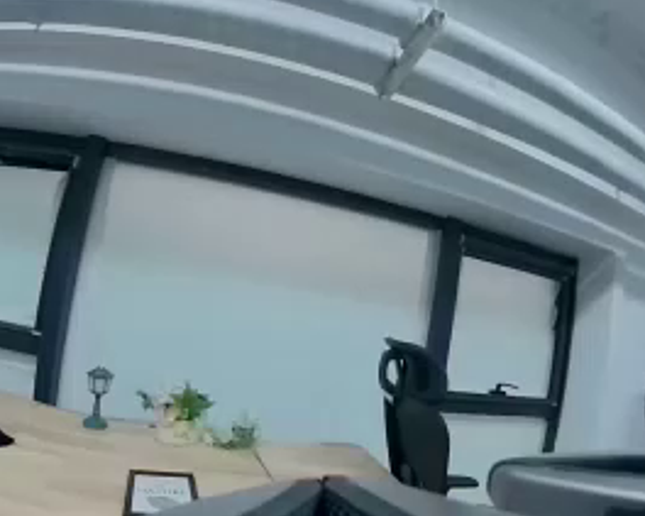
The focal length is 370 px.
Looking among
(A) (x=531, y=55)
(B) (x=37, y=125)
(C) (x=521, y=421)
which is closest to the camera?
(B) (x=37, y=125)

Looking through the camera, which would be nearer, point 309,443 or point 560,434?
point 309,443

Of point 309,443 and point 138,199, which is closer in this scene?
point 309,443

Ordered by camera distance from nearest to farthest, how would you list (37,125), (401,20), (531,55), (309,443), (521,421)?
1. (401,20)
2. (309,443)
3. (37,125)
4. (531,55)
5. (521,421)

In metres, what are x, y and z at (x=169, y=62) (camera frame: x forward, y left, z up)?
(1.229, 0.556, 0.732)

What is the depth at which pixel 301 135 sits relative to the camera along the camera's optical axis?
136.6 centimetres

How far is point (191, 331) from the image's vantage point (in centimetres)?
146.1

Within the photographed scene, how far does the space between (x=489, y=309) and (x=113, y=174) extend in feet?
6.304

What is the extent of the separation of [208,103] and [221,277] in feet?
2.296

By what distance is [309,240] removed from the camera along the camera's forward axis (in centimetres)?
165.1

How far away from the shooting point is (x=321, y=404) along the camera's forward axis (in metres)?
1.546

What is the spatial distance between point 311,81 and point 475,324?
136.0cm

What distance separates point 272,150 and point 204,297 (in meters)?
0.666

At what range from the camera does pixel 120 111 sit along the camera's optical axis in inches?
47.67

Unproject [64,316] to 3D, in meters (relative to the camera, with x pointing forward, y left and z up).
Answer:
(1.288, 1.045, -0.220)

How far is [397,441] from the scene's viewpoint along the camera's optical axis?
1.121m

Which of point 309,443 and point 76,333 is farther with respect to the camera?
point 76,333

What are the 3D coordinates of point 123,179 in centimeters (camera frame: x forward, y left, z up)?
(147.8, 86.4, 35.4)

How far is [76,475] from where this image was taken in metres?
0.615

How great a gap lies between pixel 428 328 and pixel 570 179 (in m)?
0.993

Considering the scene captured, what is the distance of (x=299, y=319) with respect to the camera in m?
1.585

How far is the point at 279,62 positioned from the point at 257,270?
0.832 m

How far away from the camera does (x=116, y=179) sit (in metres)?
1.470
